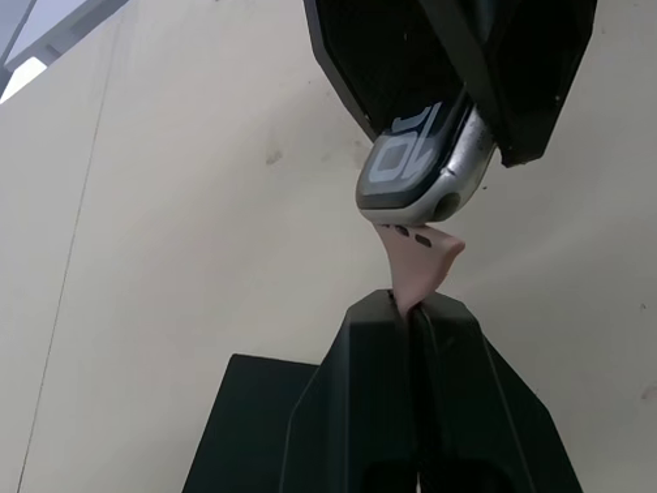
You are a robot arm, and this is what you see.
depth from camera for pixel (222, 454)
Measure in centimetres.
15.3 cm
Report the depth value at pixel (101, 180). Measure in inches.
13.3 in
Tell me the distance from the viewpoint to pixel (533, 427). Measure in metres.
0.063 m
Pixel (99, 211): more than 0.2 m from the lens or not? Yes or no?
Yes
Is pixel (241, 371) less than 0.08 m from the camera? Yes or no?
No
